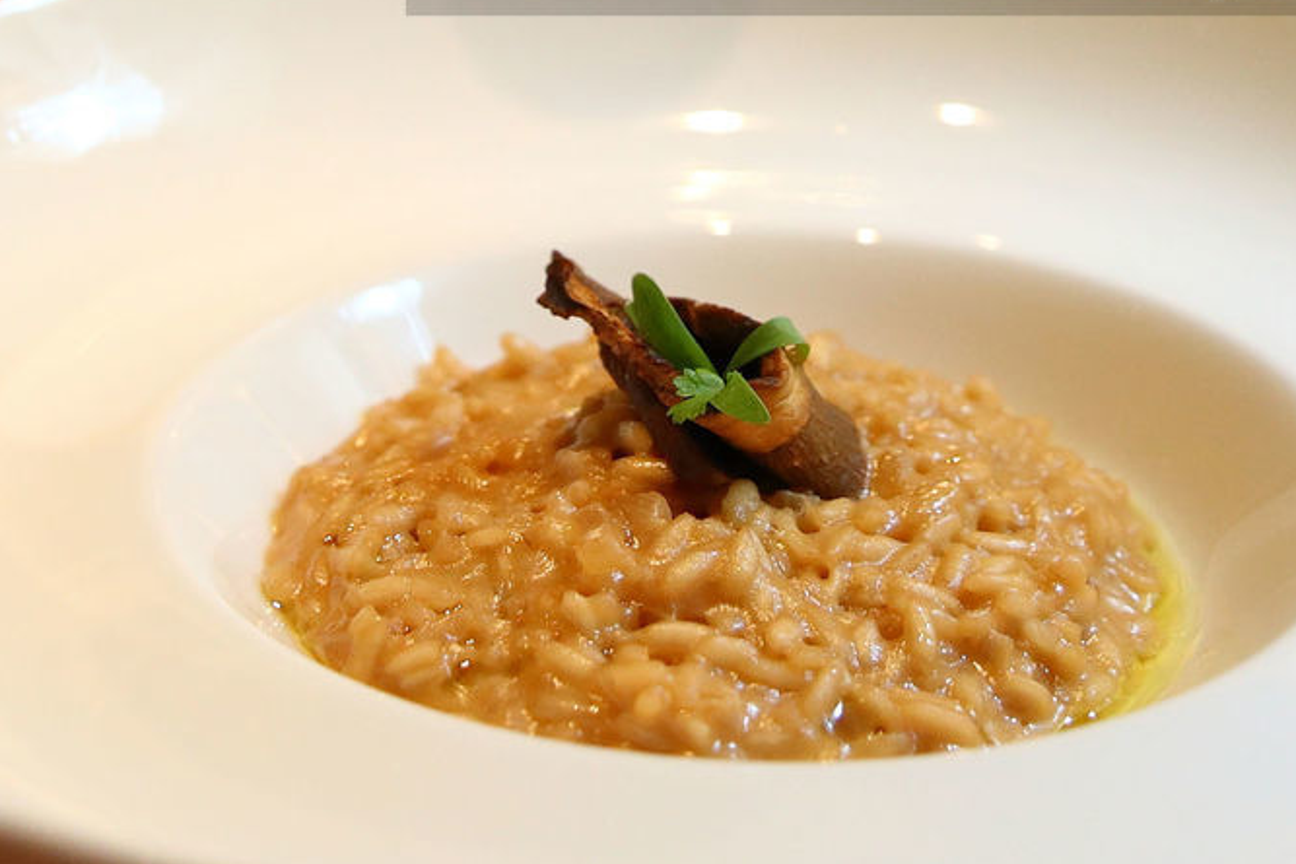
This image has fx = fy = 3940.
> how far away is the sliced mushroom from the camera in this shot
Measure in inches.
23.2 in
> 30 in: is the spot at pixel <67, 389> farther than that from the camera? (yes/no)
no
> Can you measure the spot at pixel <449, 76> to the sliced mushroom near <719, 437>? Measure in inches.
4.3 in
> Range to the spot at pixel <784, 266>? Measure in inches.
25.8 in
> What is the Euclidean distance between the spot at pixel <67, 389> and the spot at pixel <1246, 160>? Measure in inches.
7.9 in
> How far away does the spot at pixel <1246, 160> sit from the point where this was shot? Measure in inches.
26.0 in
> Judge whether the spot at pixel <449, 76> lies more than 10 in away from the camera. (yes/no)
yes
